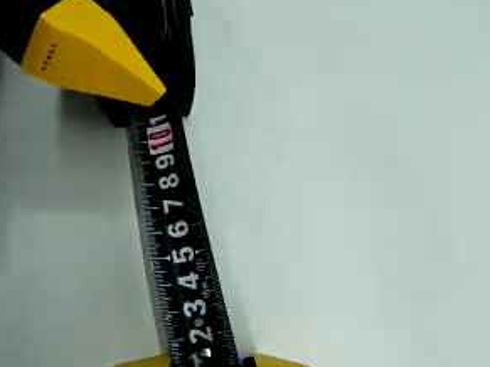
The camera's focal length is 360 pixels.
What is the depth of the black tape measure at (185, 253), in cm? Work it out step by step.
True size ≈ 2.2 cm
Edges: (147, 263), (210, 248)
Apparent size = √((210 - 147)² + (263 - 248)²) = 65 px
Depth = focal length × true size / apparent size = 360 × 2.2 / 65 = 12.2 cm
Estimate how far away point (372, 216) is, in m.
0.15
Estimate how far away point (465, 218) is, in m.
0.15
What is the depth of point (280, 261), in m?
0.14
